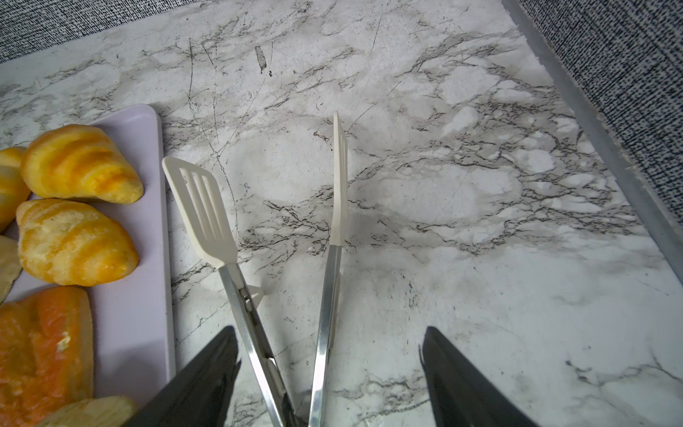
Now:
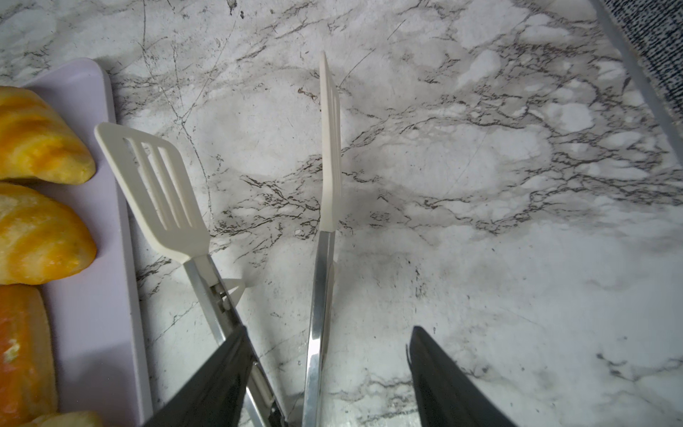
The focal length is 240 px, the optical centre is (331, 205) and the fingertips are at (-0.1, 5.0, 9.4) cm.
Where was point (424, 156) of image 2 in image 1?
[416, 189]
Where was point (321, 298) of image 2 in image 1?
[330, 303]
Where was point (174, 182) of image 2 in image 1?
[212, 203]
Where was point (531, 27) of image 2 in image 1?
[502, 89]
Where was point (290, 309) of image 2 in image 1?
[301, 315]
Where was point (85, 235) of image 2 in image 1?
[131, 246]
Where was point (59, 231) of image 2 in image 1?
[114, 241]
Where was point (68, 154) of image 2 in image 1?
[125, 179]
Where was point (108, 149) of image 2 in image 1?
[170, 176]
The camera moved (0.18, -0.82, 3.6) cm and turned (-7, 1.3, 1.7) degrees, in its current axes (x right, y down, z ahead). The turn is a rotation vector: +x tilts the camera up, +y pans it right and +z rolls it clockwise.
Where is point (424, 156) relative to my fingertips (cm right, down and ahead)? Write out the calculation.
Match in image 1: (416, 189)
Lens distortion: small
Corrected for the turn = (416, 189) rotated by (7, -1.3, -1.7) degrees = (410, 157)
Parallax in x = 410 - 424 = -14 px
Pixels from centre = 410 - 331 = 79 px
Depth = (focal length × move right - pixels from centre × move ahead) / parallax = (240 × 0.18 - 79 × 3.6) / (-14) = (43.2 - 284.4) / (-14) = -241.2 / (-14) = 17.2 cm
Right of the camera ≈ 6.7 cm
Down from the camera ≈ -3.3 cm
Offset = (right, down, depth) - fingertips = (6.7, -3.3, 17.2) - (-0.1, 5.0, 9.4) = (6.8, -8.3, 7.8) cm
Between the fingers? no
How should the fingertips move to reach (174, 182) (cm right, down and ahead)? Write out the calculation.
Match in image 1: (212, 203)
Lens distortion: small
Corrected for the turn = (212, 203) rotated by (7, -1.3, -1.7) degrees = (204, 177)
Parallax in x = 204 - 174 = 30 px
Pixels from centre = 204 - 331 = -127 px
Depth = (focal length × move right - pixels from centre × move ahead) / parallax = (240 × 0.18 - (-127) × 3.6) / 30 = (43.2 - (-457.2)) / 30 = 500.4 / 30 = 16.7 cm
Right of the camera = (x - centre x) × depth / focal length = (174 - 331) × 16.7 / 240 = -10.9 cm
Down from the camera = (y - centre y) × depth / focal length = (182 - 205) × 16.7 / 240 = -1.6 cm
Offset = (right, down, depth) - fingertips = (-10.9, -1.6, 16.7) - (-0.1, 5.0, 9.4) = (-10.8, -6.6, 7.3) cm
Between the fingers? no
